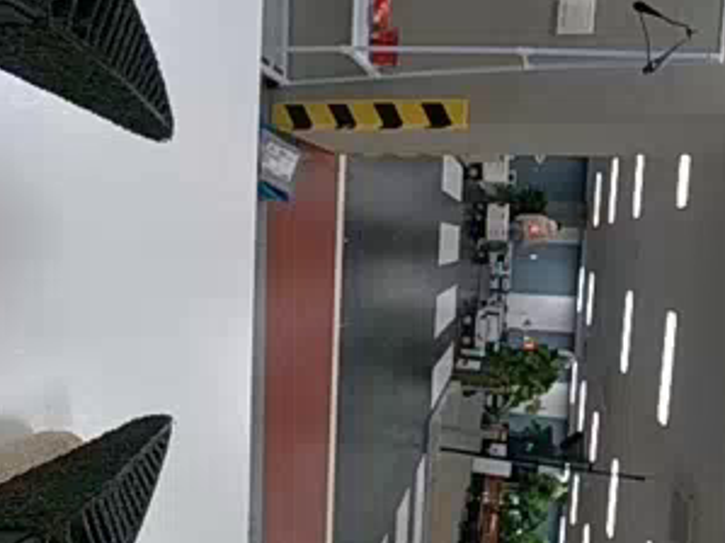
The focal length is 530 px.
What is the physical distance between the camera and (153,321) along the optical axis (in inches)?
14.00

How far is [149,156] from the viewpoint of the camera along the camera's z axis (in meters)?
0.339

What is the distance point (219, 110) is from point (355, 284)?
124.38 inches

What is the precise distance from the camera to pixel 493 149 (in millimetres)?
2421

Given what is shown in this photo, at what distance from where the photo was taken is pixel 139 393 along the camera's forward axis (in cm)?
34.7

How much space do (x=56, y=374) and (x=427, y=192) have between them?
18.383 feet

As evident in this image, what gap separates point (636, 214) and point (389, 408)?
5.472m

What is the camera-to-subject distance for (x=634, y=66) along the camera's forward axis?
5.638ft

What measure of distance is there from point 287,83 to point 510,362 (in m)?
7.919

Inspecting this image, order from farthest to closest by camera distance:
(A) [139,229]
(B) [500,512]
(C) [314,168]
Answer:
1. (B) [500,512]
2. (C) [314,168]
3. (A) [139,229]

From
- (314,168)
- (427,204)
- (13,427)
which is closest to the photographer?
(13,427)

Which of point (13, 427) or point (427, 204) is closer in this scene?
point (13, 427)

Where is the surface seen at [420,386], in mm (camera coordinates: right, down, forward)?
(668, 1310, 5942)

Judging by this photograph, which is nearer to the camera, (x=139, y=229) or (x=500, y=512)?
(x=139, y=229)

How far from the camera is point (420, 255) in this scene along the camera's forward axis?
555.3 centimetres

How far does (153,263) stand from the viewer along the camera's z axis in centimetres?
35.2

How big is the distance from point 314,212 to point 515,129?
3.897 feet

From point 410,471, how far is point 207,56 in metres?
5.681

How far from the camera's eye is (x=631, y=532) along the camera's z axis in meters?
6.531

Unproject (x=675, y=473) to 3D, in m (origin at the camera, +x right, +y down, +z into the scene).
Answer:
(3.169, 2.051, 5.128)

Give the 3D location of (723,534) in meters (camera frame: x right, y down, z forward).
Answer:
(2.782, 2.026, 3.870)

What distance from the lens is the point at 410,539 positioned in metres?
5.650
